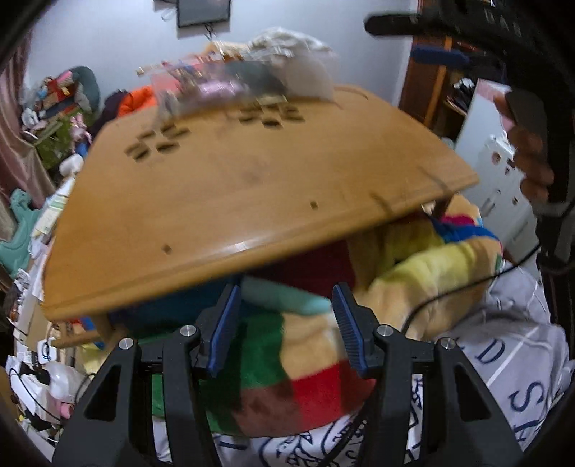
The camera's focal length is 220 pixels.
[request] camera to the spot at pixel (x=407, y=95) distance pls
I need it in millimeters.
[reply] About 1860 millimeters.
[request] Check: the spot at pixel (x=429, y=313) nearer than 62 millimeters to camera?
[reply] No.
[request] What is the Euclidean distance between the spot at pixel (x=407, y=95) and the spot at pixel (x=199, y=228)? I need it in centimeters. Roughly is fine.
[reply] About 270 centimeters.
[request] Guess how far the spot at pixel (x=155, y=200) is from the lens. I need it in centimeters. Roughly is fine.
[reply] About 14 centimeters.
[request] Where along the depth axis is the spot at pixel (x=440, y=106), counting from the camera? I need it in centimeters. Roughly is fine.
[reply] About 109 centimeters.
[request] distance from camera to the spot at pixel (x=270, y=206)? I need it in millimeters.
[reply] About 144 millimeters.
